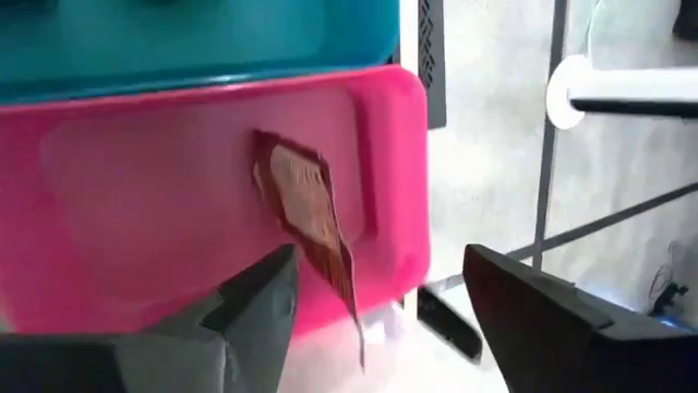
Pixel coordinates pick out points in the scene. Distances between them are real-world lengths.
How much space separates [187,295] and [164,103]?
11.3cm

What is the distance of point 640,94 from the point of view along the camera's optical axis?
1.191 meters

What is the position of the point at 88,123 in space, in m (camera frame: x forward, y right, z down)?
(0.170, -0.129, -0.036)

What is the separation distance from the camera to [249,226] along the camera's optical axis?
218mm

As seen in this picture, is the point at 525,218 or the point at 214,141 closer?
the point at 214,141

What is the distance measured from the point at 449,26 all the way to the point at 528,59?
1.293 ft

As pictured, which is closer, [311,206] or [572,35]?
[311,206]

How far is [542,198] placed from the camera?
1.599 m

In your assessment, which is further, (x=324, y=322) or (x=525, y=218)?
(x=525, y=218)

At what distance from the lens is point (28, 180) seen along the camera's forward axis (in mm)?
158

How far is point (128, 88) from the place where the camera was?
12.6 cm

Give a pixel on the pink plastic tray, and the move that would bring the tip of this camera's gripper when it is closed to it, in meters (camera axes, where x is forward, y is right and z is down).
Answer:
(165, 197), offset (0.084, -0.115, -0.019)

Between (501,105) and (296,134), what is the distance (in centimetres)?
131.3

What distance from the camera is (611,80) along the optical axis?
4.265ft

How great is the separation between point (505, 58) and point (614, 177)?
1026 millimetres

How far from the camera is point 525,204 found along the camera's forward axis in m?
1.547

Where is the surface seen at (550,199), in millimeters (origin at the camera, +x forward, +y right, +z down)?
(1630, 907, 7)

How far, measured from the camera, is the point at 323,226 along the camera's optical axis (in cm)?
13.6
